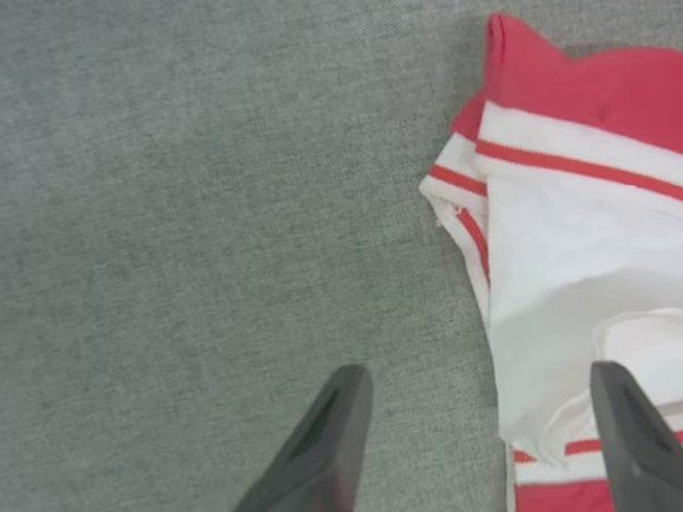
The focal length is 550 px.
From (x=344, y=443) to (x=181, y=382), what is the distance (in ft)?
0.338

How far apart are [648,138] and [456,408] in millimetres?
101

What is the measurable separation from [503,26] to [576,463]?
125mm

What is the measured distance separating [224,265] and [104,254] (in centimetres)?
3.3

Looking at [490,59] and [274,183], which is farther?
[274,183]

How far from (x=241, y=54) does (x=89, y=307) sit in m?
0.085

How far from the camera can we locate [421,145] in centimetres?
17.0

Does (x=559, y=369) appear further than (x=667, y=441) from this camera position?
Yes

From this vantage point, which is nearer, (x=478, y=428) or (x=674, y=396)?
(x=674, y=396)

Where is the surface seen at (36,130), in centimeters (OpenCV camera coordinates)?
(-8.3, -3.4, 18.4)

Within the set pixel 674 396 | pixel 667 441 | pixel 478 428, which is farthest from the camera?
pixel 478 428

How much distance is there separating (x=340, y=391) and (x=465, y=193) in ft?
0.272

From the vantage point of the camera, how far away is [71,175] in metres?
0.183

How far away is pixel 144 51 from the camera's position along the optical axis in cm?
18.1

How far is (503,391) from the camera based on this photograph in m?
0.154

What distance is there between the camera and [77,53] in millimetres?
183

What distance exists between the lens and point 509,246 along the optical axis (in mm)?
154

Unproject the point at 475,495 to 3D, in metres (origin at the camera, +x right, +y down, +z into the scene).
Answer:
(0.042, 0.079, 0.170)

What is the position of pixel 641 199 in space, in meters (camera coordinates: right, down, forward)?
(0.085, -0.018, 0.148)

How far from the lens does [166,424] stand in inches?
7.05

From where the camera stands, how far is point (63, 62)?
0.603 feet

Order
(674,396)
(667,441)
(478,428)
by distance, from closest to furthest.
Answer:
(667,441) < (674,396) < (478,428)

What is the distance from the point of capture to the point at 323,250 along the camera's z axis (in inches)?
6.82
